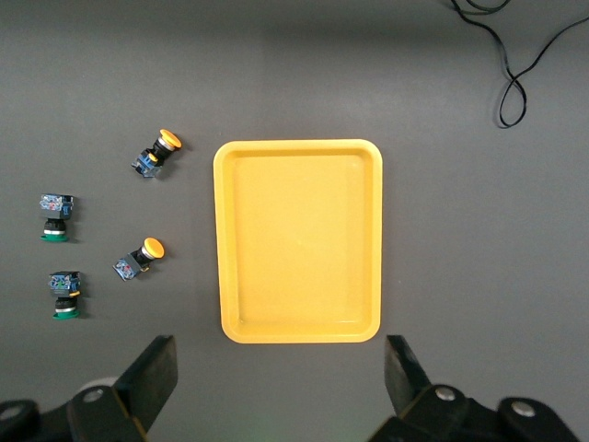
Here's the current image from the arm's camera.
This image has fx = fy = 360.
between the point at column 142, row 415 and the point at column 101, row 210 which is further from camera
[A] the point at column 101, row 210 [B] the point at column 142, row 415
A
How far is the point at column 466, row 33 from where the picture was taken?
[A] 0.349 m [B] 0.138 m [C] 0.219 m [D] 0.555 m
D
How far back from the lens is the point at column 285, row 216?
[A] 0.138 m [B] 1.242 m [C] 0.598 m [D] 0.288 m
C
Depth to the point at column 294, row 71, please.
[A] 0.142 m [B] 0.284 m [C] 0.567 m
C
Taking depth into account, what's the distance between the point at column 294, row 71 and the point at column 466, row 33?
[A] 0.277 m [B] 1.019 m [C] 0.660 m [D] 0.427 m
A
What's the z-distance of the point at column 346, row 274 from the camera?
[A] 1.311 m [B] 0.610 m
B
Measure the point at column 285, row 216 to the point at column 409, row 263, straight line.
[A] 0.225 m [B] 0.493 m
A
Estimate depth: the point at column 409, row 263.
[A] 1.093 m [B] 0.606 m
B
